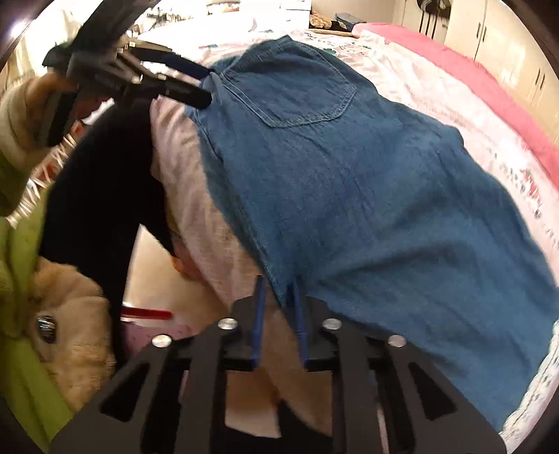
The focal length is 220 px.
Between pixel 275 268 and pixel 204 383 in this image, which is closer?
pixel 204 383

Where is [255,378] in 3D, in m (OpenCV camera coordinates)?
(-0.058, 0.381, 0.454)

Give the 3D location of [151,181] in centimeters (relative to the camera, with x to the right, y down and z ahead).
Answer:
(-18.8, -7.2, 27.2)

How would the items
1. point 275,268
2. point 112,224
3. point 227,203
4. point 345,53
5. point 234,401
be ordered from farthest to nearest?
point 234,401 > point 345,53 > point 112,224 > point 227,203 > point 275,268

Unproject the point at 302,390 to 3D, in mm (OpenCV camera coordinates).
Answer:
(18, 118, 125)

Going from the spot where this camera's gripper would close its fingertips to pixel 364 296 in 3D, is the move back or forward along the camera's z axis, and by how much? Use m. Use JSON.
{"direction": "back", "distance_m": 0.022}

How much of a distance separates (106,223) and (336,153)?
0.822 ft

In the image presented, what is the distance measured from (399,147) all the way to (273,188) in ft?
0.34

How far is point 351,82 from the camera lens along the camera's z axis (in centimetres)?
16.5

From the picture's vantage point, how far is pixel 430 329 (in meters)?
0.09

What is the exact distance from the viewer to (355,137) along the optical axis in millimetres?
139

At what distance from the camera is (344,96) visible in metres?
0.16

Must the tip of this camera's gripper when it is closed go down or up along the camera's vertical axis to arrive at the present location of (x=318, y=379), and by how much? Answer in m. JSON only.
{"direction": "down", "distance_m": 0.065}

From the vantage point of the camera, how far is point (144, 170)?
251 mm

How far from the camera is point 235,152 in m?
0.13

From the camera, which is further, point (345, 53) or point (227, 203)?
point (345, 53)

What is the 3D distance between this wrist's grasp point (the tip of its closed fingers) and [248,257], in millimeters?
31

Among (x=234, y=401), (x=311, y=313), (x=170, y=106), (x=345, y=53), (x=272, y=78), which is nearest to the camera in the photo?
(x=311, y=313)

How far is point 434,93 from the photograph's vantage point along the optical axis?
30.2cm

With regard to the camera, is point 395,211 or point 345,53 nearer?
point 395,211

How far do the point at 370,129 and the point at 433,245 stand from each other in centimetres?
9.8

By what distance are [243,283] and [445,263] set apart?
0.14 meters

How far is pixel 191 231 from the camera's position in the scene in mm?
203

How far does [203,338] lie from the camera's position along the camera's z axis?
6.5cm

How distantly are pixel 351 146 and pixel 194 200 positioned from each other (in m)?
0.15

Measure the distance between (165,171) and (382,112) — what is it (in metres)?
0.24

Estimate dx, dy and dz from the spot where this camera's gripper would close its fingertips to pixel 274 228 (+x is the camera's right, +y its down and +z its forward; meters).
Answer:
(-0.003, -0.038, -0.007)
